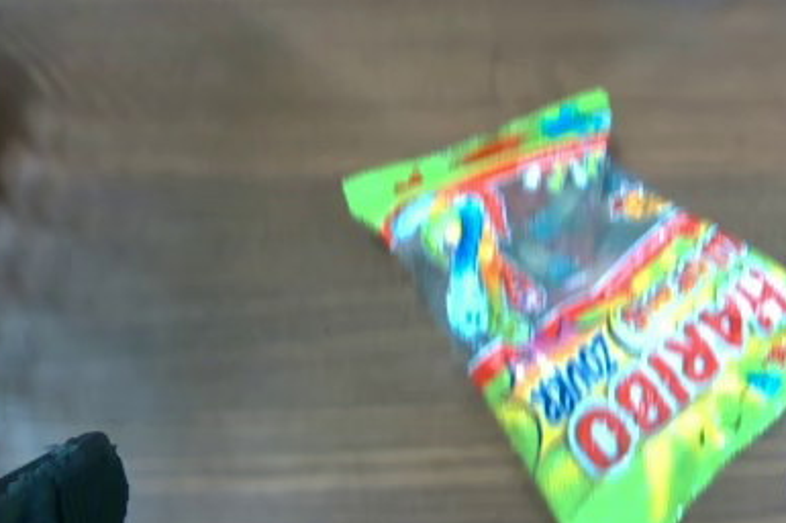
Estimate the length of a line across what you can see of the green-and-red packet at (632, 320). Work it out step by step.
Physical size ≈ 16.6 cm
Edge pixels: (505, 128), (726, 461)
Size in the image = √((726 − 505)² + (461 − 128)²) = 400 px
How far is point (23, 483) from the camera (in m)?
0.076
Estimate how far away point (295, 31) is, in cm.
38.5
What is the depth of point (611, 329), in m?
0.246
